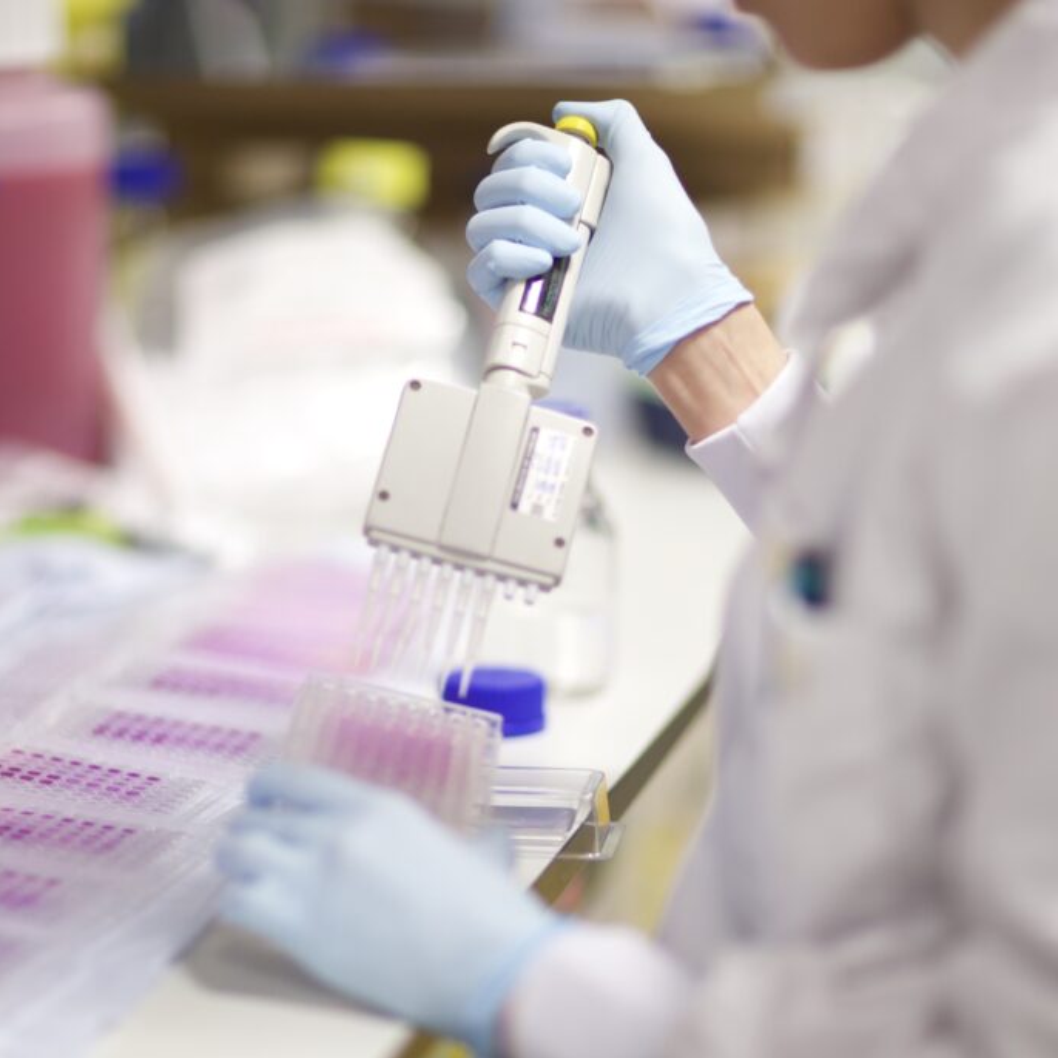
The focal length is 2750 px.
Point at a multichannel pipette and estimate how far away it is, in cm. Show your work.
Position in the image: (486, 463)
Edges: (398, 662), (593, 125)
Span in pixels = sqrt((593 - 398)**2 + (662 - 125)**2) = 571 px
Actual span ~ 29.6 cm
Depth = focal length * actual span / span in pixels = 2750 * 29.6 / 571 = 142.6 cm
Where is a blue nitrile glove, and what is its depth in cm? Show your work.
Position in the image: (381, 901)
Edges: (239, 815), (514, 981)
Span in pixels = sqrt((514 - 239)**2 + (981 - 815)**2) = 321 px
Actual span ~ 14.9 cm
Depth = focal length * actual span / span in pixels = 2750 * 14.9 / 321 = 127.6 cm
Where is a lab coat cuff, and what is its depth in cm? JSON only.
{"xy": [596, 1023], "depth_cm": 122.7}
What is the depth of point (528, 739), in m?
1.638
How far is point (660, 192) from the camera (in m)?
1.648
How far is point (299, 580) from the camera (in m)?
1.939
